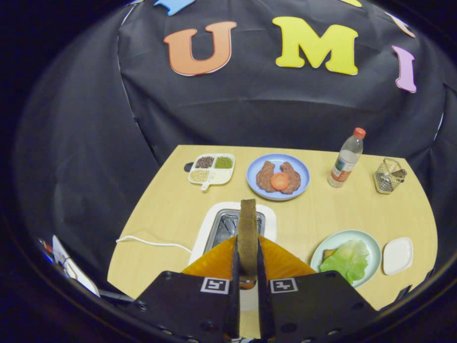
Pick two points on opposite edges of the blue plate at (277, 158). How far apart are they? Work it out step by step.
Physical span ≈ 20.8 cm
Edges: (247, 177), (309, 177)
Apparent span = 309 - 247 = 62 px
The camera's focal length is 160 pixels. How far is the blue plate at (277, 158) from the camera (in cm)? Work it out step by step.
Distance = focal length * physical span / apparent span = 160 * 20.8 / 62 = 53.7 cm
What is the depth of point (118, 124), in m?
0.51
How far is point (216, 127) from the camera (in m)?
0.72
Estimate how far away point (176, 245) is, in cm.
34.3
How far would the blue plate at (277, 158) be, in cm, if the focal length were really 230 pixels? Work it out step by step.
Distance = focal length * physical span / apparent span = 230 * 20.8 / 62 = 77.2 cm
